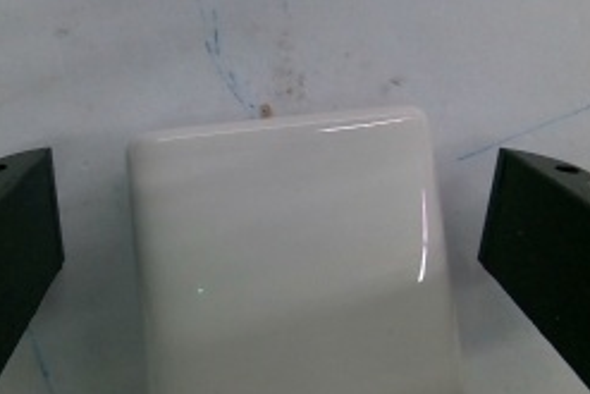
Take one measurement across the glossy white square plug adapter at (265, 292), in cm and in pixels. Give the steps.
Actual size ≈ 4.5 cm
Edges: (144, 304), (446, 276)
Size in the image = √((446 − 144)² + (304 − 276)²) = 303 px
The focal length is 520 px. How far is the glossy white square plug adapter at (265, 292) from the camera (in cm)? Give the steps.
Depth = focal length × actual size / size in the image = 520 × 4.5 / 303 = 7.7 cm
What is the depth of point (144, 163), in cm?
7.7
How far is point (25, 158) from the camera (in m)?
0.090
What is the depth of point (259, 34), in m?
0.105
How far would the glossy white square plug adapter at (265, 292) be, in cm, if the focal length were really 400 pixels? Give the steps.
Depth = focal length × actual size / size in the image = 400 × 4.5 / 303 = 5.9 cm
